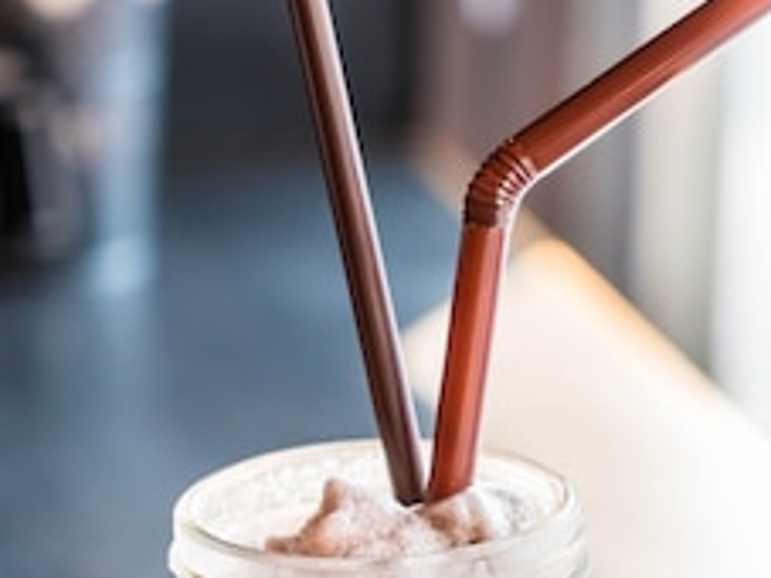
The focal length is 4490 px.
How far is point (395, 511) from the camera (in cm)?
71.7
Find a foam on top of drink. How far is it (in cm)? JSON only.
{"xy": [399, 525], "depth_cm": 71.4}
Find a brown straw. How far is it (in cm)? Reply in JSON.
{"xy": [354, 226], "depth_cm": 70.0}
